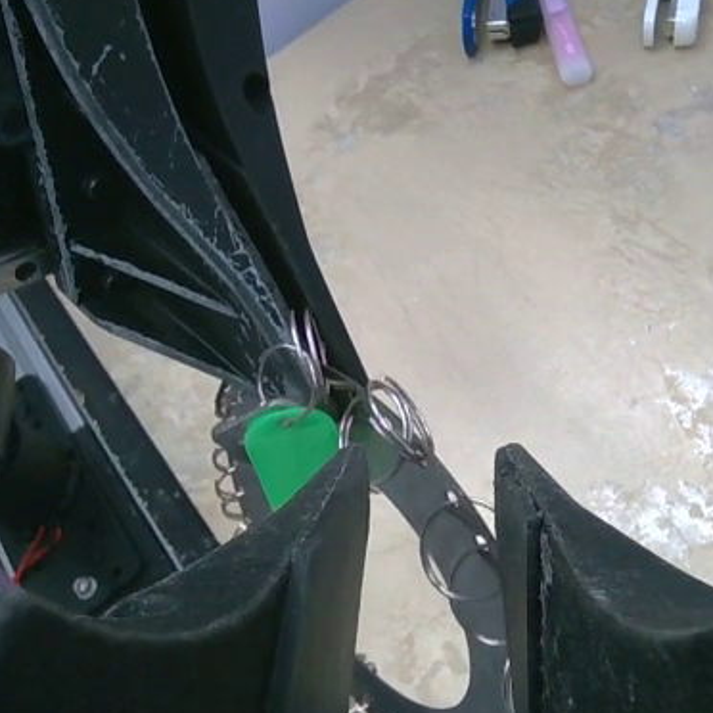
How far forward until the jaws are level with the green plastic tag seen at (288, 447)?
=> That'd be 1.8cm.
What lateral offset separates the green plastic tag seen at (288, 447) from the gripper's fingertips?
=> Best guess: 3.2cm to the left.
